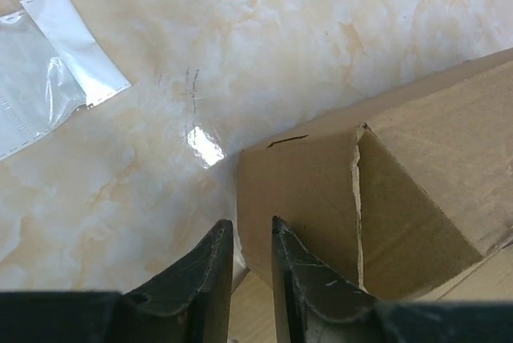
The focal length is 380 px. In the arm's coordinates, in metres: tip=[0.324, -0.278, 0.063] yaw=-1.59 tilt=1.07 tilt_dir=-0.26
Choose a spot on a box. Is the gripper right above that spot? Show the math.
Box: pixel (408, 187)
Where the gripper would land: (214, 230)
Error right in the image: about 0.023 m
Error up in the image: about 0.011 m
Image right, in the arm's axes = (cos(yaw), sin(yaw)) = (cos(-1.59), sin(-1.59)) = (-0.019, -1.000)
Image up, in the arm's axes = (-sin(yaw), cos(yaw)) = (1.000, -0.019)
Move = error right * image right + error up * image up = 0.023 * (-0.019, -1.000) + 0.011 * (1.000, -0.019) = (0.011, -0.023) m
Goal = tip + move = (0.324, -0.278) + (0.011, -0.023) = (0.335, -0.301) m
Length of the move = sqrt(0.011^2 + (-0.023)^2) = 0.025 m
Lined up (within 0.02 m)? 0.025 >= 0.02, so no
